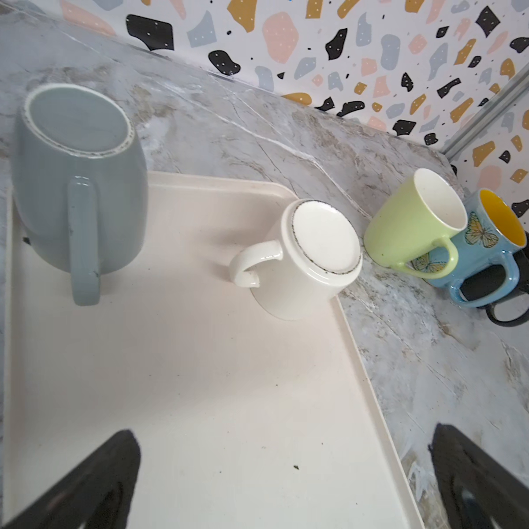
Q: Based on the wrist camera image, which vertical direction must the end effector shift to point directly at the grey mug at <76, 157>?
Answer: up
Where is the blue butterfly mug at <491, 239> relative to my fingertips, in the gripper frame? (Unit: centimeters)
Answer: right by 24.0, down by 3.4 and forward by 26.7
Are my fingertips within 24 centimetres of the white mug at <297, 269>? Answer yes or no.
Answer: Yes
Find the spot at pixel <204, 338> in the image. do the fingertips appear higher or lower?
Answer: Lower
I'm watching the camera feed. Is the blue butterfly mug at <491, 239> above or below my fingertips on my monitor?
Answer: Above
